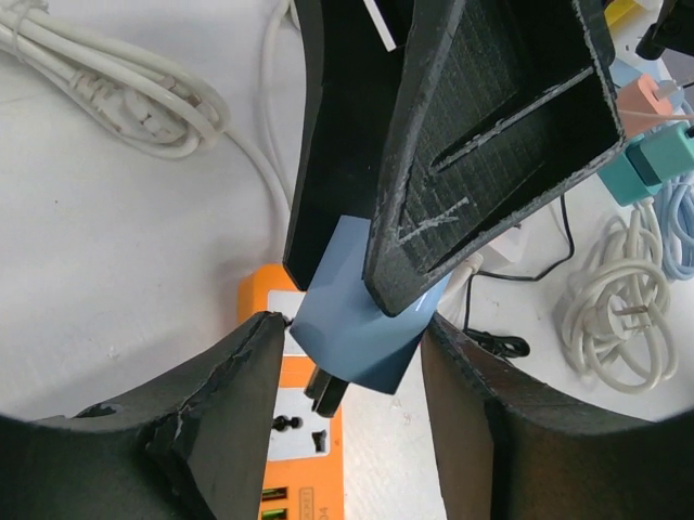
camera proximity the dark prong at (325, 391) vs pixel (317, 114):
The dark prong at (325, 391).
camera proximity pixel (231, 55) vs pixel (336, 28):
Pixel (336, 28).
camera proximity pixel (402, 243) vs pixel (102, 297):
Pixel (402, 243).
camera proximity pixel (539, 364) vs pixel (499, 102):
Pixel (499, 102).
direct distance the dark prong at (325, 391)–pixel (102, 297):
6.2 in.
Distance (pixel (336, 28), pixel (402, 243)):
3.3 in.
